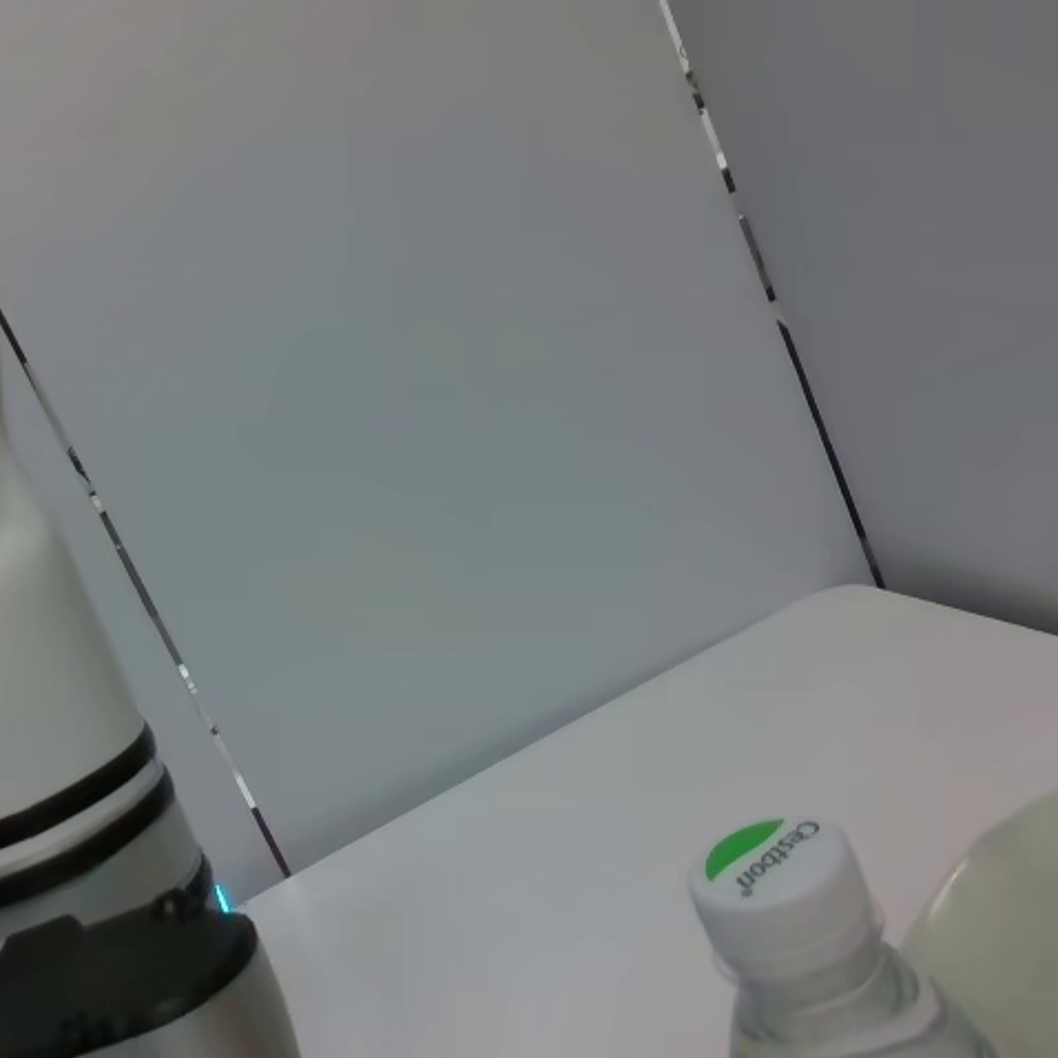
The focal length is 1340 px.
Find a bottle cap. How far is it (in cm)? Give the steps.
Position in the image: (784, 908)
Edge pixels: (704, 929), (858, 867)
Size in pixels = √((858 - 704)² + (929 - 867)²) = 166 px
True size ≈ 3.1 cm
Distance = focal length · true size / size in pixels = 1340 · 3.1 / 166 = 25.0 cm
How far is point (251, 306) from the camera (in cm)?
73.7
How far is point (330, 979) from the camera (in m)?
0.65
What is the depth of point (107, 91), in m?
0.71
